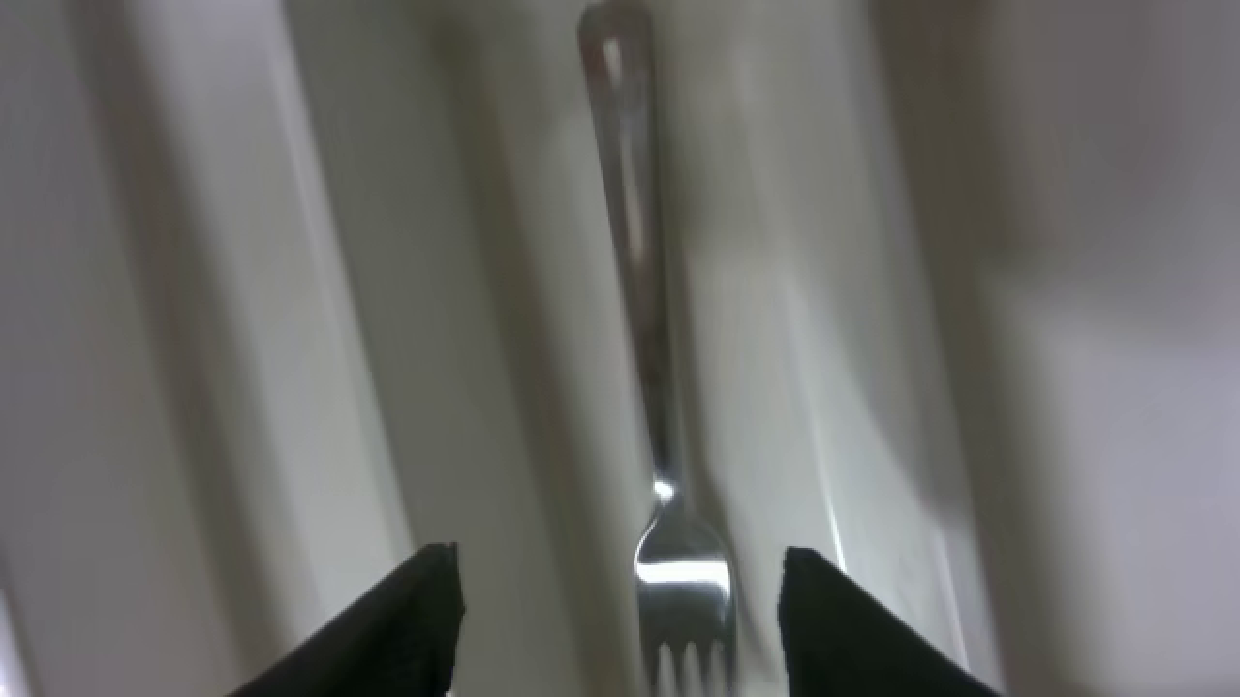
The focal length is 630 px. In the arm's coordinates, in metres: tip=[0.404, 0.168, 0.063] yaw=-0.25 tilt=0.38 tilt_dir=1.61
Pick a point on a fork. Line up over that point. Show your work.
Fork: pixel (682, 568)
Where the gripper would land: (643, 467)
Gap right in the image ≈ 0.010 m
Gap up in the image ≈ -0.024 m
Image right, in the arm's axes = (cos(yaw), sin(yaw)) = (cos(-0.25), sin(-0.25)) = (0.969, -0.247)
Image up, in the arm's axes = (-sin(yaw), cos(yaw)) = (0.247, 0.969)
Move = gap right × image right + gap up × image up = 0.010 × (0.969, -0.247) + (-0.024) × (0.247, 0.969) = (0.004, -0.026) m
Target = tip + move = (0.404, 0.168) + (0.004, -0.026) = (0.408, 0.142) m
Distance to move = √(0.004² + (-0.026)²) = 0.026 m
Lined up before the move (within 0.02 m)? 0.026 ≥ 0.02, so no
